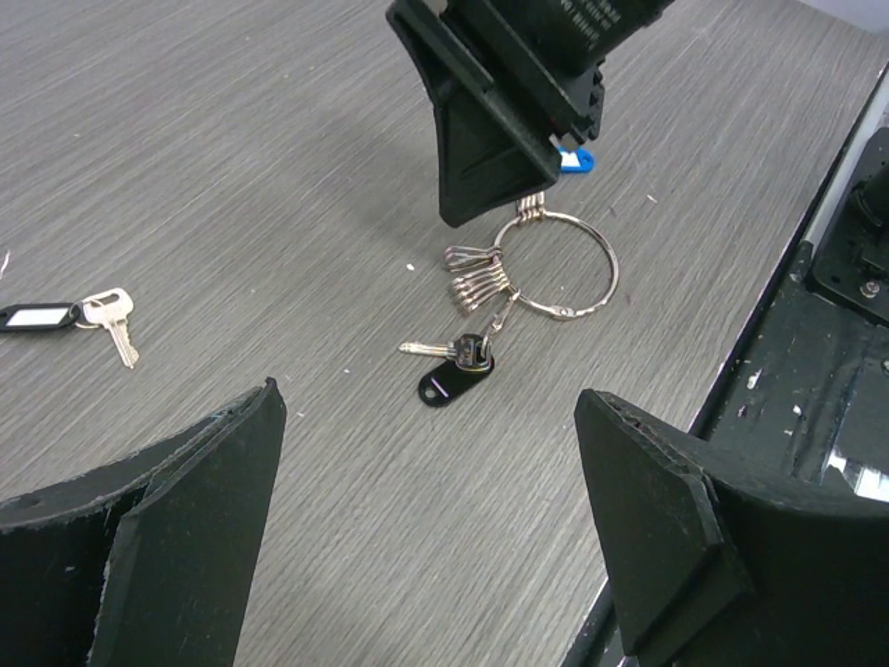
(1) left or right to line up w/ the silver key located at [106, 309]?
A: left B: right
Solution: A: left
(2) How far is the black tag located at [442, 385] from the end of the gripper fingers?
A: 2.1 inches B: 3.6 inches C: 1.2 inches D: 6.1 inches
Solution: D: 6.1 inches
